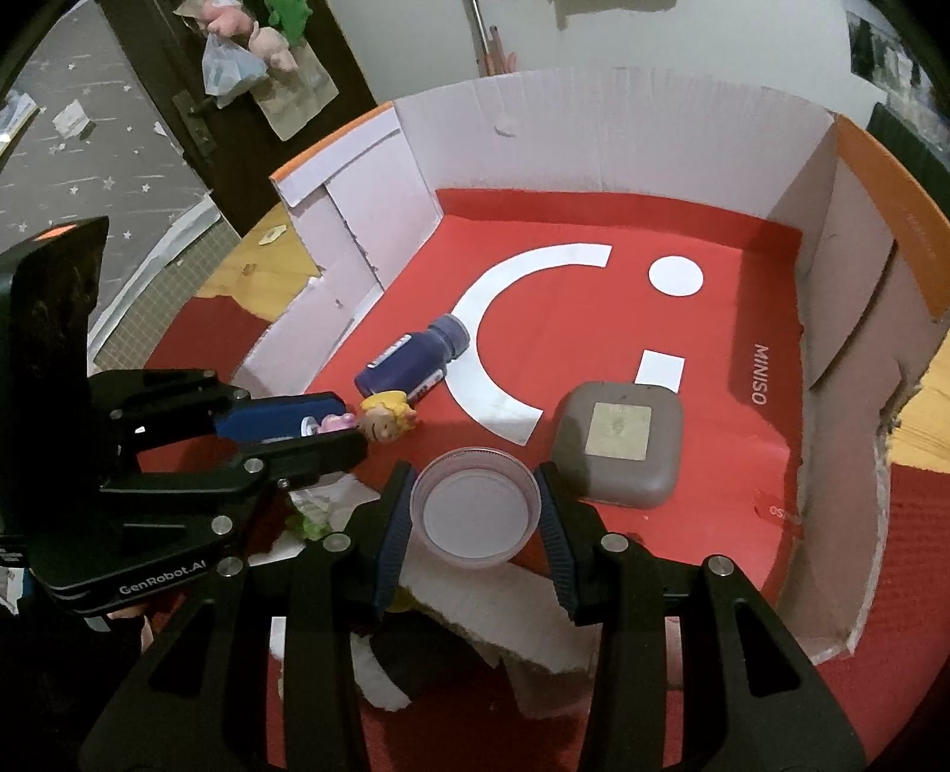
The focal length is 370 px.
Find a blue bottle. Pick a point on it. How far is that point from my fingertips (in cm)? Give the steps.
Where the fingertips would meet: pixel (474, 479), depth: about 12.9 cm
Blue bottle: pixel (417, 360), depth: about 16.5 cm
Ahead = object depth - fingertip depth = 16.5 - 12.9 = 3.6 cm
Right of the fingertips: about -2.6 cm
Down from the fingertips: about -4.4 cm
Total distance = sqrt(ahead^2 + right^2 + down^2) = sqrt(3.6^2 + (-2.6)^2 + (-4.4)^2) = 6.3 cm
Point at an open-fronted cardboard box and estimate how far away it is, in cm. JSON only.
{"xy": [658, 148], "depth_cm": 15.2}
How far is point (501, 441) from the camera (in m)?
0.15
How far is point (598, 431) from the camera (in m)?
0.12
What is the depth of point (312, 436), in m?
0.13
